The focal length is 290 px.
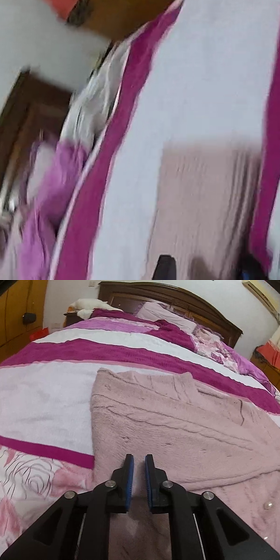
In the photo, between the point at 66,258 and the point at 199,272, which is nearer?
the point at 199,272

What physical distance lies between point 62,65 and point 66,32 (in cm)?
26.9

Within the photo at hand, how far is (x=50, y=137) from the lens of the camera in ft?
5.674

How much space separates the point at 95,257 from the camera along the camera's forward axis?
0.249 metres

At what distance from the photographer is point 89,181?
1.257 ft

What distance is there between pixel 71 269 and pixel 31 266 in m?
0.269

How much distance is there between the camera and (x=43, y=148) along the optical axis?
164.5 centimetres

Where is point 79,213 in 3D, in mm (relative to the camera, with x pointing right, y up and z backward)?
(-82, -93, -368)

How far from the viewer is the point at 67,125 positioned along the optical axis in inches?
21.53

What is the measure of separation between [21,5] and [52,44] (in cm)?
44.4

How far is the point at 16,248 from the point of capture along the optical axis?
4.755 ft

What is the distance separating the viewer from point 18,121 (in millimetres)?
1761

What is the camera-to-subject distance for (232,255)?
0.335ft

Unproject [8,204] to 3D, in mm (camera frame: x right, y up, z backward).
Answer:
(-827, -353, -1626)

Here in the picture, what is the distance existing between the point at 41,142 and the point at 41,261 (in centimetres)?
125.2

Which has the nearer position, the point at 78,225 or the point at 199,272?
the point at 199,272

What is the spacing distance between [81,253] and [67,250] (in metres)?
0.082

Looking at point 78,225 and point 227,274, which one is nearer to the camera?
point 227,274

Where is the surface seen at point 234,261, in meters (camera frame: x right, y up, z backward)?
(0.036, -0.047, -0.101)

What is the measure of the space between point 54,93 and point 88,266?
5.744 ft

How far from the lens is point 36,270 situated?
1.687 feet
